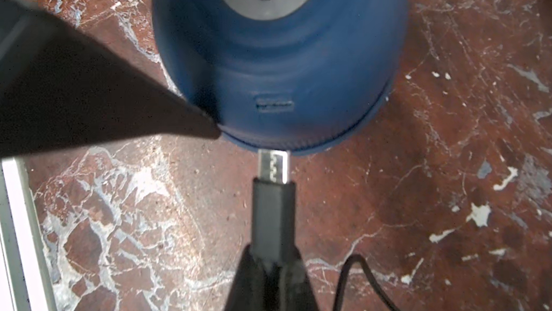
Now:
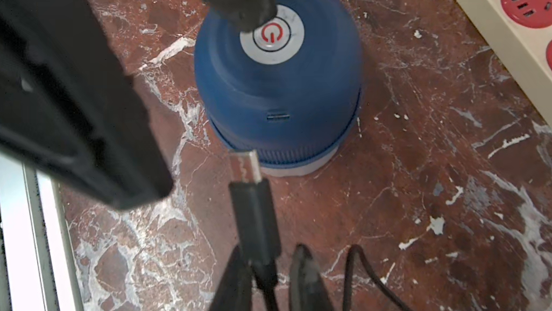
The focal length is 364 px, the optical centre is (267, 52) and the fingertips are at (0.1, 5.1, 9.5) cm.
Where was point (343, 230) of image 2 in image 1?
[360, 216]
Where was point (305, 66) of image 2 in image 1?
[320, 25]
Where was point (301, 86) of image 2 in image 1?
[313, 56]
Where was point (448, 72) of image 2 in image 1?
[508, 18]
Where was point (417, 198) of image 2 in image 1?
[457, 180]
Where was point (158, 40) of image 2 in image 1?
out of view
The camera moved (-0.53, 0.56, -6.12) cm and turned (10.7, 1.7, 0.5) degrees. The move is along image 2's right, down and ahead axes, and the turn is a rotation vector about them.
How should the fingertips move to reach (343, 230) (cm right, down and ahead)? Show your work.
Same point in image 1: (360, 216)
Lens distortion: small
Without the rotation = (360, 216) rotated by (-10.7, -1.7, -0.5) degrees = (360, 304)
Disparity in y = 304 - 230 = 74 px
Pixels from centre = 304 - 52 = 252 px
Depth = (focal length * move down - pixels from centre * move ahead) / disparity = (364 * 0.56 - 252 * (-6.12)) / 74 = (203.84 - (-1542.24)) / 74 = 1746.08 / 74 = 23.6 cm
Right of the camera ~ 4.9 cm
Down from the camera ~ 10.7 cm
From the fingertips = (right, down, depth) - fingertips = (4.9, 10.7, 23.6) - (0.1, 5.1, 9.5) = (4.8, 5.6, 14.1) cm
Would closing now pinch that exact spot? no
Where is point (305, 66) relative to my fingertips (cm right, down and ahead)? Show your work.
Same point in image 1: (320, 25)
Lens distortion: small, but non-square pixels can throw off triangulation
Depth by eye ~ 16.0 cm
Right of the camera = (x - centre x) * depth / focal length = (305 - 267) * 16.0 / 364 = 1.7 cm
Down from the camera = (y - centre y) * depth / focal length = (66 - 52) * 16.0 / 364 = 0.6 cm
From the fingertips = (right, down, depth) - fingertips = (1.7, 0.6, 16.0) - (0.1, 5.1, 9.5) = (1.6, -4.5, 6.5) cm
Would closing now pinch that exact spot? no
